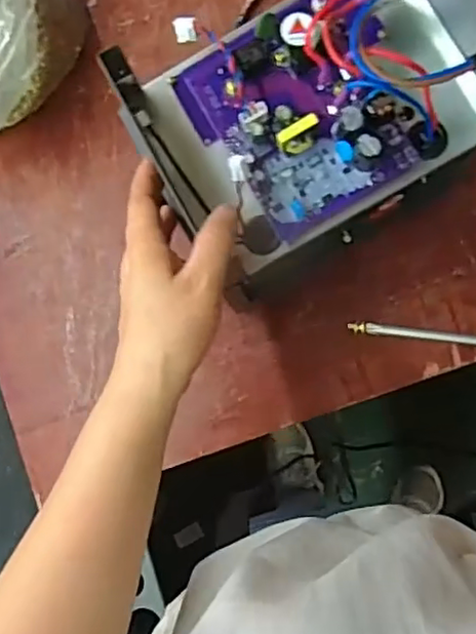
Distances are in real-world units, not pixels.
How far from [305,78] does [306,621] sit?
0.32m

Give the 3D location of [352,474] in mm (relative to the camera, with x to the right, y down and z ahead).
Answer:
(222, 308, 1259)

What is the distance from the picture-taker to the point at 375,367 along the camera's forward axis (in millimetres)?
545

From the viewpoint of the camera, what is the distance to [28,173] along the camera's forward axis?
1.963 ft

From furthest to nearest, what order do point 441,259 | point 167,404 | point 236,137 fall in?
point 441,259, point 236,137, point 167,404

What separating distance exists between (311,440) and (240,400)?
2.388 feet

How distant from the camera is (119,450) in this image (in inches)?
12.97

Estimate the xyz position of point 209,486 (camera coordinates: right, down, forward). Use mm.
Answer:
(-55, 332, 1251)

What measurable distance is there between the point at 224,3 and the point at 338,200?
0.905 ft

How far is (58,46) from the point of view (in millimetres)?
546

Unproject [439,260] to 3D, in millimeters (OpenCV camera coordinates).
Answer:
(165, -46, 541)

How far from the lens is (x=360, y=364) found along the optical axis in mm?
548

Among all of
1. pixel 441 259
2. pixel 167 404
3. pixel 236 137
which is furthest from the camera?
pixel 441 259

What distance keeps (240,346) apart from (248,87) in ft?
0.72

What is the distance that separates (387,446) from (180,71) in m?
0.97

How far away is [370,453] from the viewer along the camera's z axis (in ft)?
4.15

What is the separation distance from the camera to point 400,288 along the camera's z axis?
0.55 metres

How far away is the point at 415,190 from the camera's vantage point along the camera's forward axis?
0.54 meters

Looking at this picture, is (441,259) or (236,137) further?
(441,259)

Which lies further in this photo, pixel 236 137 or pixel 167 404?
pixel 236 137

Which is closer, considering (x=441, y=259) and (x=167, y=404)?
(x=167, y=404)

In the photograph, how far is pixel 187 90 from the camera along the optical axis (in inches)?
17.28

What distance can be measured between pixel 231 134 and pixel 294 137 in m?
0.05
